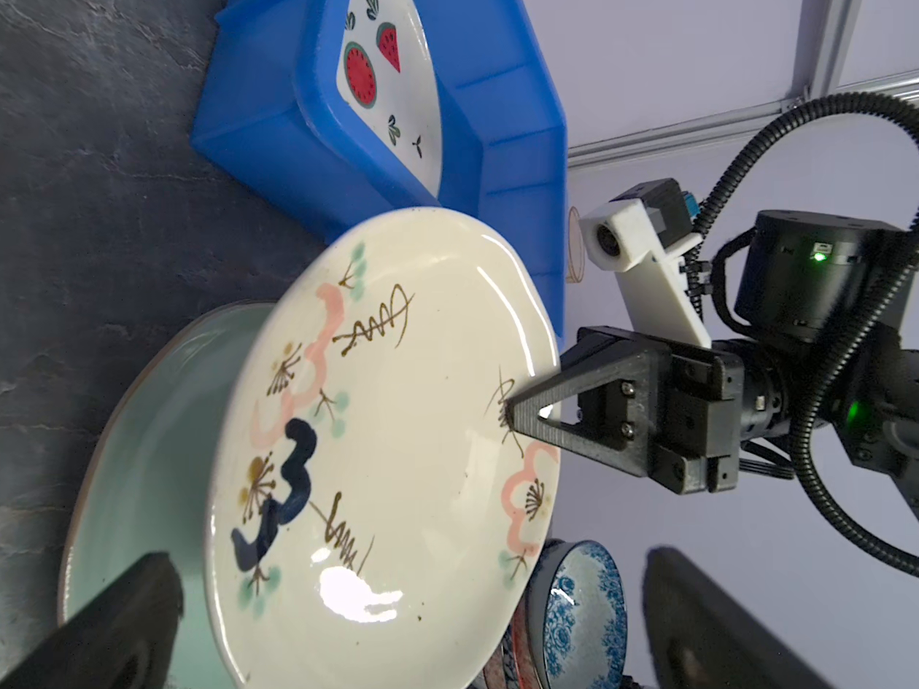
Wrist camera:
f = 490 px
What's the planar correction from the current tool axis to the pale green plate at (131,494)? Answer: Shift 4.3 inches left and 2.8 inches down.
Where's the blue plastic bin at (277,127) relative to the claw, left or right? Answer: Left, that's it.
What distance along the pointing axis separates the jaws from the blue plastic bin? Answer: About 6.3 inches.
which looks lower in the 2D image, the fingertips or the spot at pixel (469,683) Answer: In the 2D image, the spot at pixel (469,683) appears lower than the fingertips.
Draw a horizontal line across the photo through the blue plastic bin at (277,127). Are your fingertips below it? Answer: Yes.
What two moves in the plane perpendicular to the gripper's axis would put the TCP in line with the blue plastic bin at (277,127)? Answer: You'd move 2.0 inches left and 2.2 inches up.
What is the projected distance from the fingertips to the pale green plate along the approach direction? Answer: The pale green plate is 3.5 inches ahead.
